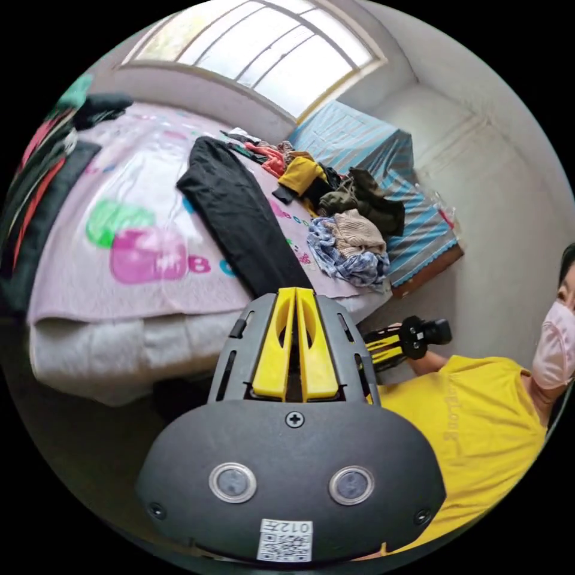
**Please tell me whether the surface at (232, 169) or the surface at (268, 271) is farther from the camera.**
surface at (232, 169)

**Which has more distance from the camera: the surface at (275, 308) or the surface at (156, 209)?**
surface at (156, 209)

